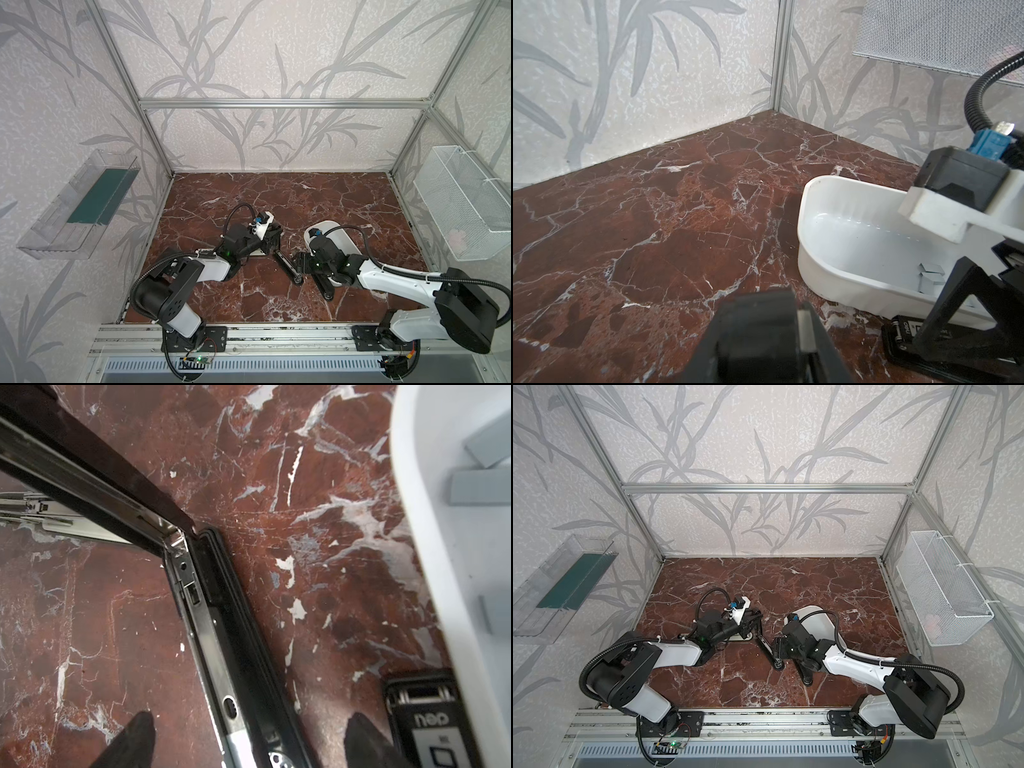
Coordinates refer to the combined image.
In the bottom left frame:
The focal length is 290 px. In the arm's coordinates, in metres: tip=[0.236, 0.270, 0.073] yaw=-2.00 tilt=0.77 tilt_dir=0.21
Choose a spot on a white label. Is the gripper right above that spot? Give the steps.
White label: at (428, 741)
Spot straight below the gripper: (303, 680)
Gap right in the image ≈ 0.053 m
Gap up in the image ≈ -0.004 m
Image right, in the arm's axes = (cos(yaw), sin(yaw)) = (cos(-2.00), sin(-2.00)) = (-0.416, -0.909)
Image up, in the arm's axes = (-sin(yaw), cos(yaw)) = (0.909, -0.416)
Move = gap right * image right + gap up * image up = 0.053 * (-0.416, -0.909) + (-0.004) * (0.909, -0.416) = (-0.026, -0.047) m
Target = tip + move = (0.236, 0.270) + (-0.026, -0.047) = (0.210, 0.223) m
Distance to move = sqrt((-0.026)^2 + (-0.047)^2) = 0.054 m
Lined up (within 0.02 m)? 0.054 >= 0.02, so no
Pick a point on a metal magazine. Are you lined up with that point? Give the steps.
Metal magazine: at (35, 511)
Spot straight below the gripper: (303, 680)
Gap right in the image ≈ -0.218 m
Gap up in the image ≈ 0.110 m
Image right, in the arm's axes = (cos(yaw), sin(yaw)) = (cos(-2.00), sin(-2.00)) = (-0.416, -0.909)
Image up, in the arm's axes = (-sin(yaw), cos(yaw)) = (0.909, -0.416)
Move = gap right * image right + gap up * image up = -0.218 * (-0.416, -0.909) + 0.110 * (0.909, -0.416) = (0.191, 0.152) m
Target = tip + move = (0.236, 0.270) + (0.191, 0.152) = (0.427, 0.422) m
Distance to move = sqrt(0.191^2 + 0.152^2) = 0.244 m
Lined up (within 0.02 m)? 0.244 >= 0.02, so no
